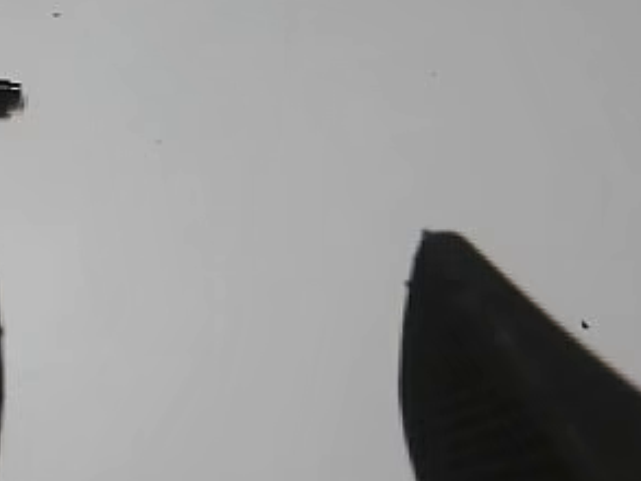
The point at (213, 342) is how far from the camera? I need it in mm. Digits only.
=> 366
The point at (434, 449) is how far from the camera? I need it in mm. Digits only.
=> 114
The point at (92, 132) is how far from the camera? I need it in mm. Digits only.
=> 401
